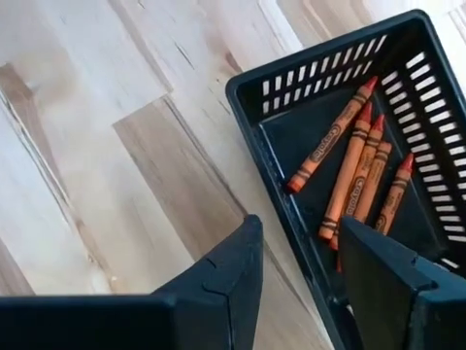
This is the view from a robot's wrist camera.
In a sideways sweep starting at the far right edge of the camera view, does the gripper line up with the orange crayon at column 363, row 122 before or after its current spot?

Before.

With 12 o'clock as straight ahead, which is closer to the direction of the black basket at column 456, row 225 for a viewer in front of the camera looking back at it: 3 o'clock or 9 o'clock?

9 o'clock.

